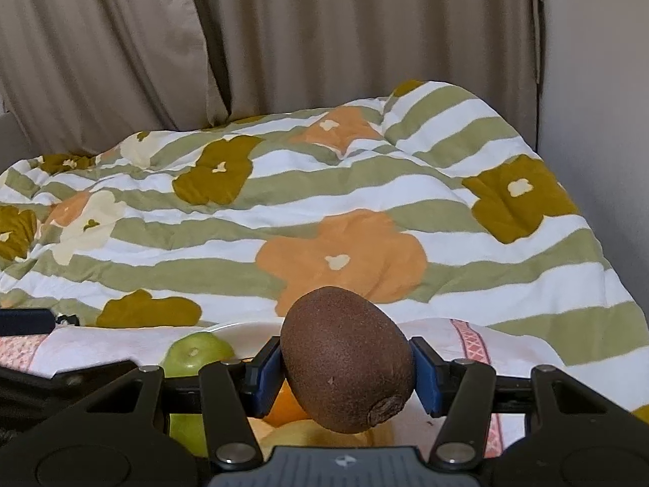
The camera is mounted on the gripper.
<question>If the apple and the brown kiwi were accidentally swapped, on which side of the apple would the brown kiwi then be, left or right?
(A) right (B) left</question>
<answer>(B)</answer>
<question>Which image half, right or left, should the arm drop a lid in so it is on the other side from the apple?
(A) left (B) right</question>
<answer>(B)</answer>
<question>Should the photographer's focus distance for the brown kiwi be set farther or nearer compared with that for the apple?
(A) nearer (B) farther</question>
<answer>(A)</answer>
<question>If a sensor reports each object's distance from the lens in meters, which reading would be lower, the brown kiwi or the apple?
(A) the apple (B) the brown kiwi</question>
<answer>(B)</answer>
